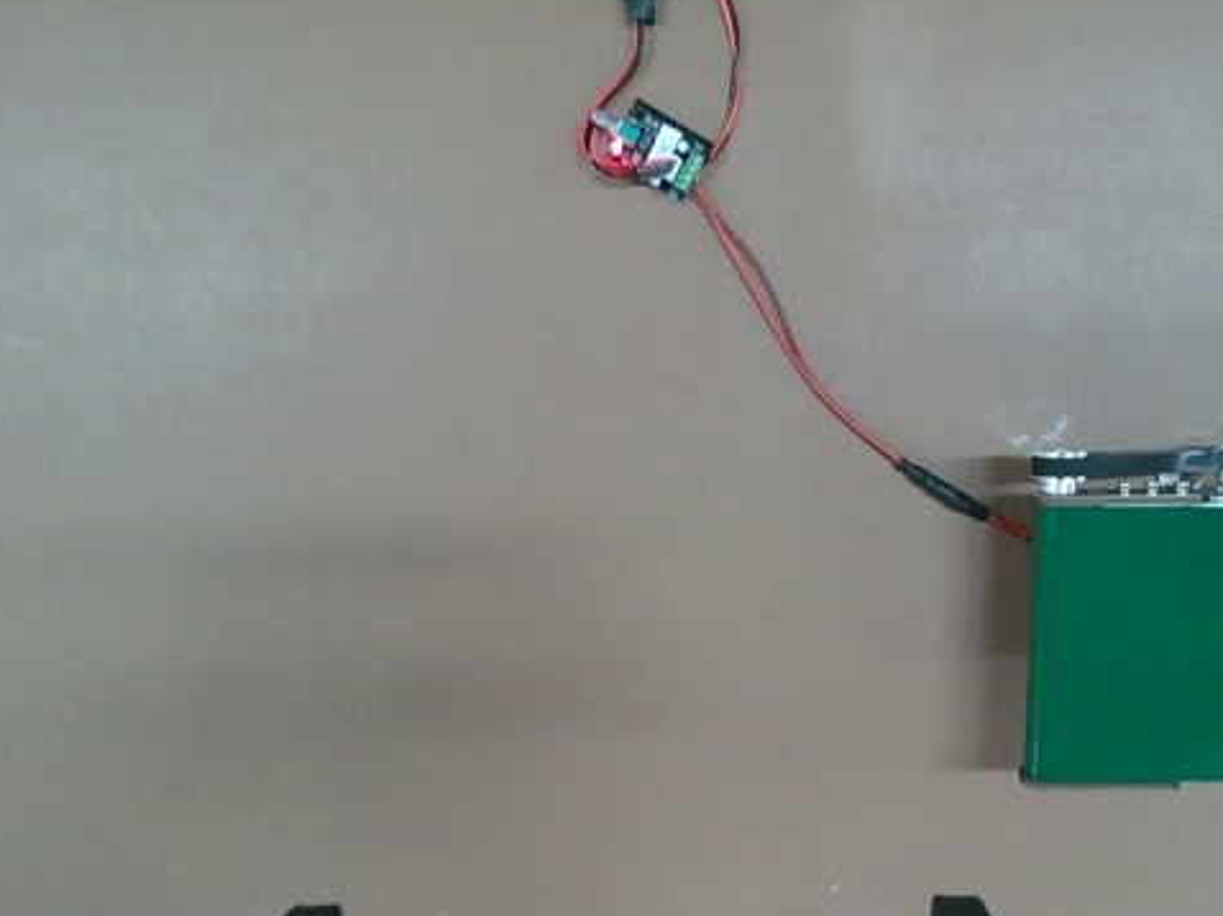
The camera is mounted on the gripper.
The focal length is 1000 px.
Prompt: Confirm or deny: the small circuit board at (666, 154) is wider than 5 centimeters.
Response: nope

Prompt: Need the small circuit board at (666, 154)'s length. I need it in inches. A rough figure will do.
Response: 2 inches

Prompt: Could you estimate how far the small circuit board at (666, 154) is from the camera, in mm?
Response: 530 millimeters

